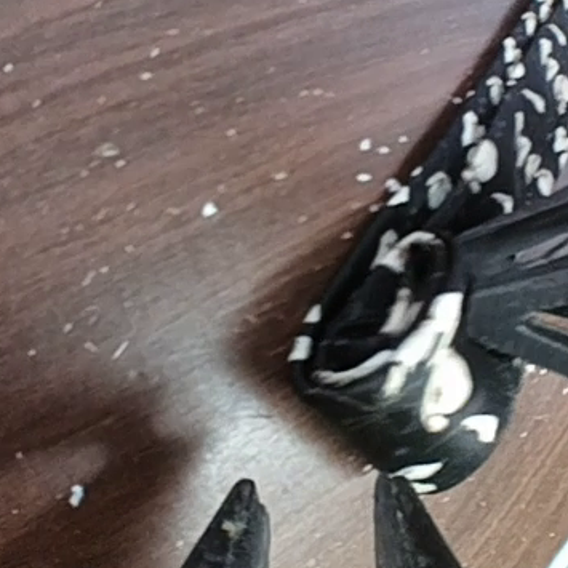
Q: What two moves in the plane perpendicular to the gripper's axis would put the TCP in line with the patterned cloth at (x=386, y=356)? (in centimeters)
A: right 1.3, up 1.3
Q: Question for the scene: gripper goes 1.7 cm ahead in its facing direction — is the patterned cloth still beyond it? Write 1 for yes and 0 for no.
A: 1
